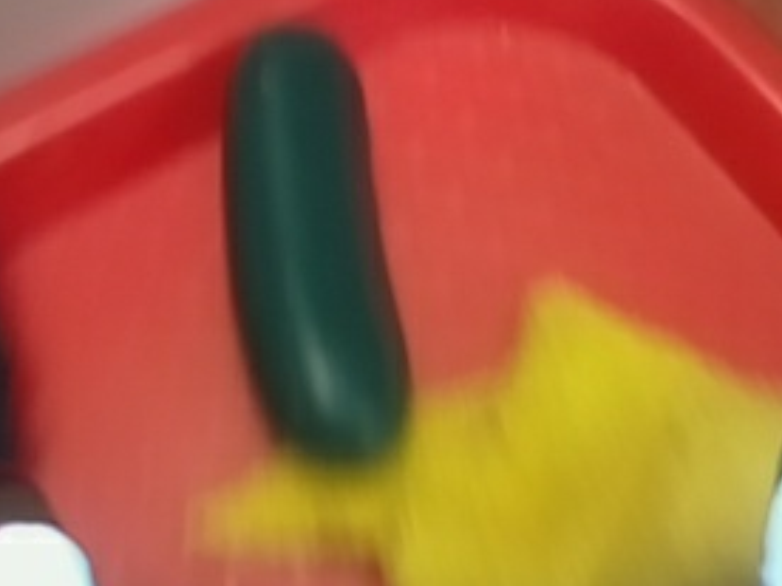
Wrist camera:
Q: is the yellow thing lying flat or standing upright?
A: it's lying flat in the red tray.
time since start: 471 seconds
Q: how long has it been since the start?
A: 471 seconds
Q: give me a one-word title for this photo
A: tray
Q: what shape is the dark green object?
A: long and rounded, slightly curved
Q: Range to the yellow cloth at pixel (559, 508)? Use a full sentence.
A: Relative to the camera, the yellow cloth at pixel (559, 508) sits at a depth of 116 mm.
